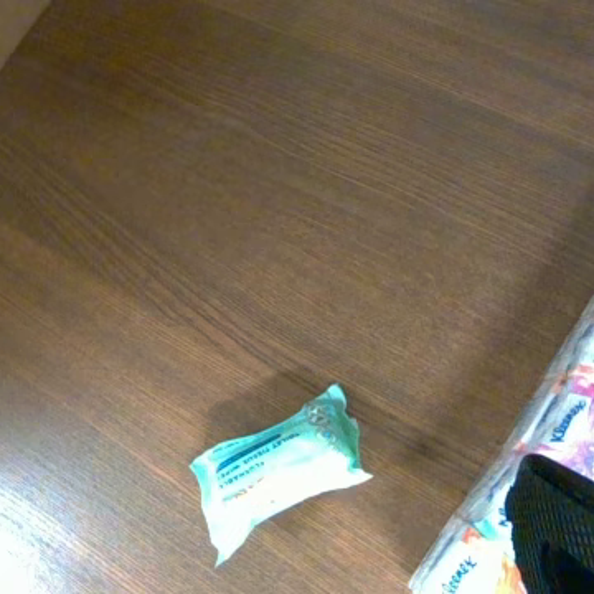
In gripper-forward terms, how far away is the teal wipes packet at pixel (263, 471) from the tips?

7.5 inches more.

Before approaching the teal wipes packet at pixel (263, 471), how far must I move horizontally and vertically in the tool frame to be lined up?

Move 0.3 inches to the right and 7.0 inches down.

